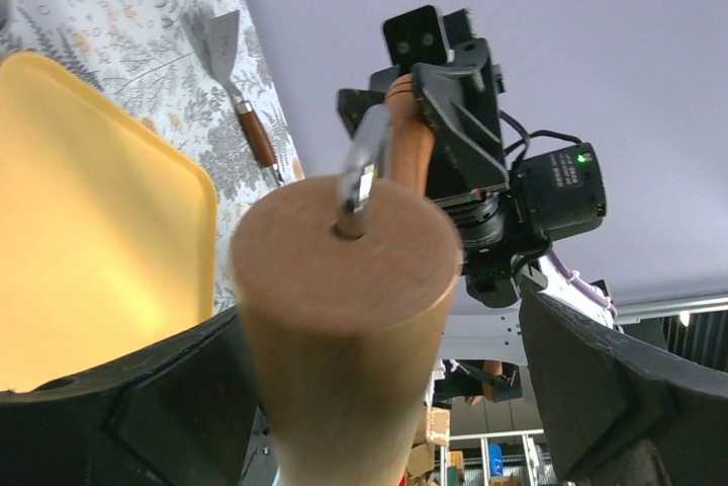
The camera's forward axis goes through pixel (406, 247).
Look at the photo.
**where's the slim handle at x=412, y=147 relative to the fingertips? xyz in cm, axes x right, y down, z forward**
(0.4, -5.8, 2.0)

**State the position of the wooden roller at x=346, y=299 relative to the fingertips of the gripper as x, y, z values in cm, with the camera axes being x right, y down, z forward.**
(-0.7, -1.1, -8.4)

